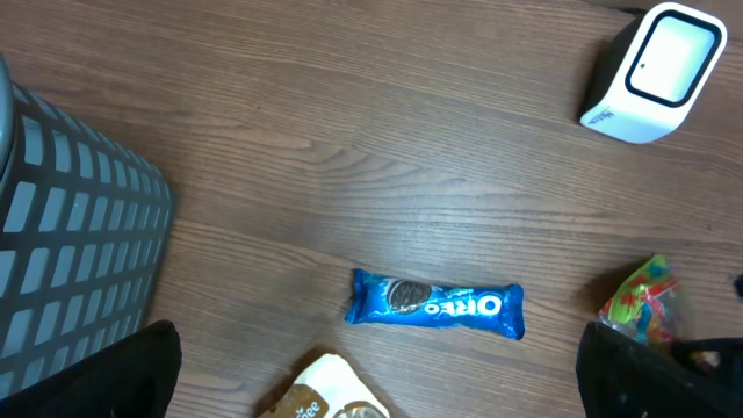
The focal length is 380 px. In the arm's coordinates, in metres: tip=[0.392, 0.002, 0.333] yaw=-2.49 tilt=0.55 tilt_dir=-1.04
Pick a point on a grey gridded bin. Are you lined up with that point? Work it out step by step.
Grey gridded bin: pixel (86, 197)
Where the gripper would land: (350, 264)
Offset right in the image ~ -0.173 m
Offset up in the image ~ 0.052 m
Image right, in the arm's axes = (cos(yaw), sin(yaw)) = (cos(-2.49), sin(-2.49)) = (-0.795, -0.606)
Image up, in the arm's axes = (-sin(yaw), cos(yaw)) = (0.606, -0.795)
Move = offset right * image right + offset up * image up = -0.173 * (-0.795, -0.606) + 0.052 * (0.606, -0.795) = (0.169, 0.063) m
Goal = tip + move = (0.392, 0.002) + (0.169, 0.063) = (0.561, 0.065) m
Distance to move = sqrt(0.169**2 + 0.063**2) = 0.180 m
Lined up (within 0.02 m)? 0.180 >= 0.02, so no
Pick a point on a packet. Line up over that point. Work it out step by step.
Packet: pixel (329, 394)
Where the gripper would land: (350, 264)
Offset right in the image ~ -0.022 m
Offset up in the image ~ -0.134 m
Image right, in the arm's axes = (cos(yaw), sin(yaw)) = (cos(-2.49), sin(-2.49)) = (-0.795, -0.606)
Image up, in the arm's axes = (-sin(yaw), cos(yaw)) = (0.606, -0.795)
Move = offset right * image right + offset up * image up = -0.022 * (-0.795, -0.606) + (-0.134) * (0.606, -0.795) = (-0.064, 0.120) m
Goal = tip + move = (0.392, 0.002) + (-0.064, 0.120) = (0.328, 0.122) m
Distance to move = sqrt((-0.064)**2 + 0.120**2) = 0.136 m
Already lined up (within 0.02 m)? 0.136 >= 0.02, so no
